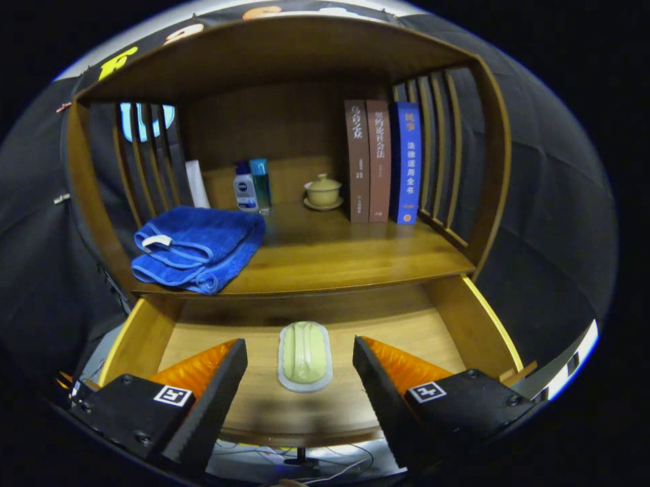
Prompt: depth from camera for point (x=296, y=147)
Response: about 48.0 cm

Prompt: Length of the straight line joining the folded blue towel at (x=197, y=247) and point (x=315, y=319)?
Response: about 22.8 cm

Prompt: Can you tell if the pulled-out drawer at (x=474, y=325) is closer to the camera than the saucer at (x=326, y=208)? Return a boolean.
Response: true

